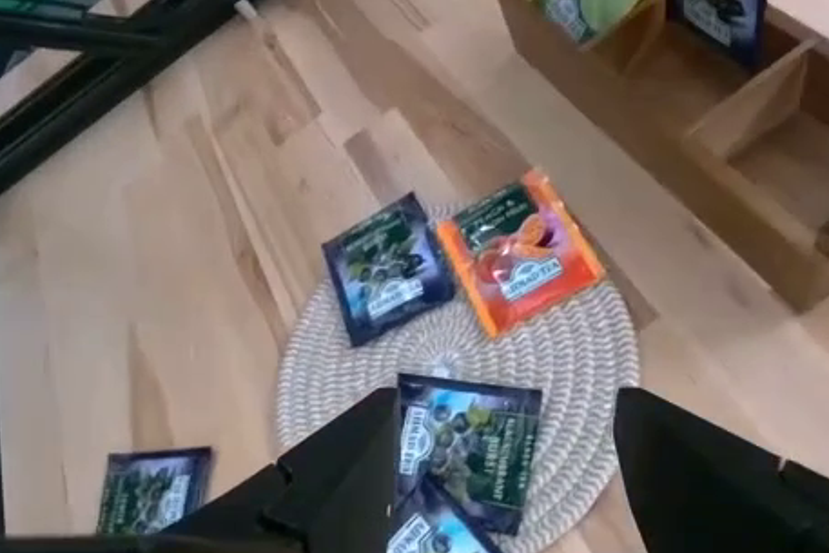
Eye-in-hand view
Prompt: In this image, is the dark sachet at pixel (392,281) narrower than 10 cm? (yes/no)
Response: yes

